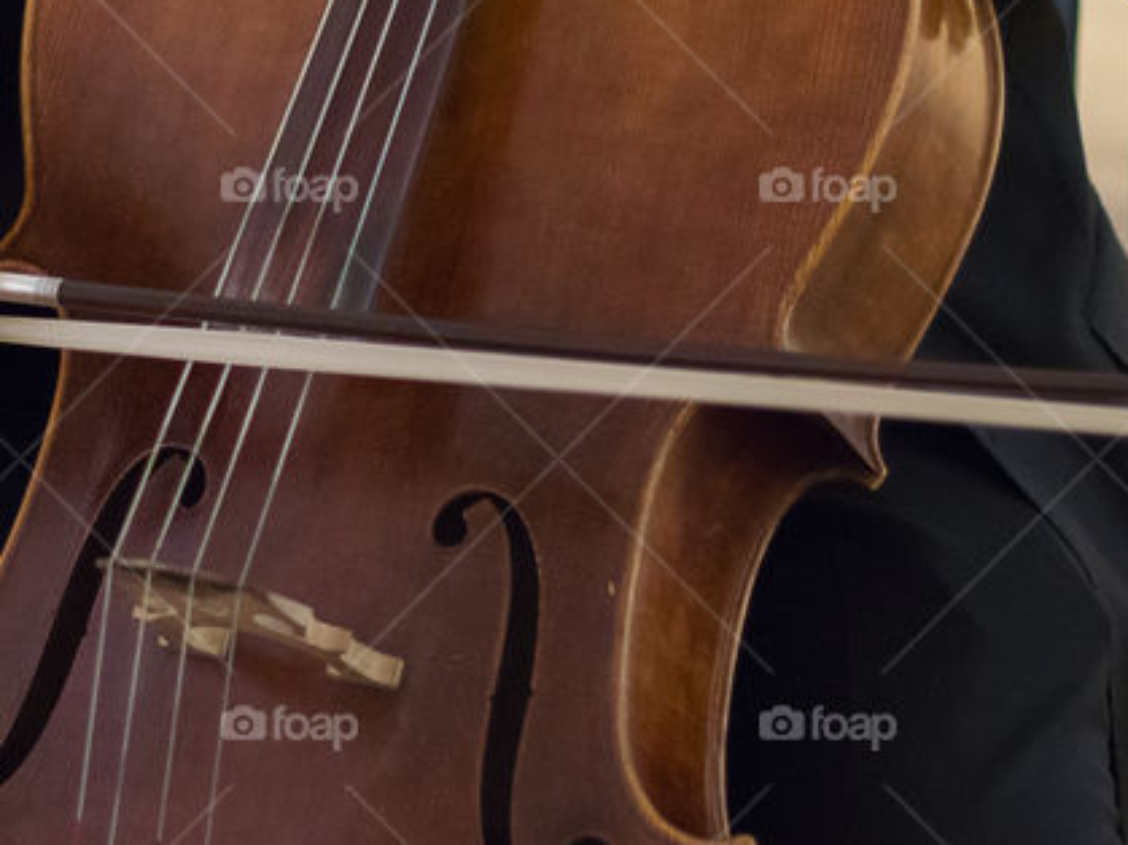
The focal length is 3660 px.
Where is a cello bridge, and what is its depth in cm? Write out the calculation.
Pixel: (249, 620)
Endpoints: (111, 569), (405, 674)
Apparent size = sqrt((405 - 111)**2 + (674 - 569)**2) = 312 px
Physical size ~ 9.6 cm
Depth = focal length * physical size / apparent size = 3660 * 9.6 / 312 = 112.6 cm
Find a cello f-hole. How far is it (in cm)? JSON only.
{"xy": [515, 706], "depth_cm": 112.1}
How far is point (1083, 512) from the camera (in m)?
1.32
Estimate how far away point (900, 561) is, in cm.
127.3
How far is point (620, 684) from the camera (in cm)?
112.1
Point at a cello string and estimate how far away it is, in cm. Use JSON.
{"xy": [319, 211], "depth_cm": 121.4}
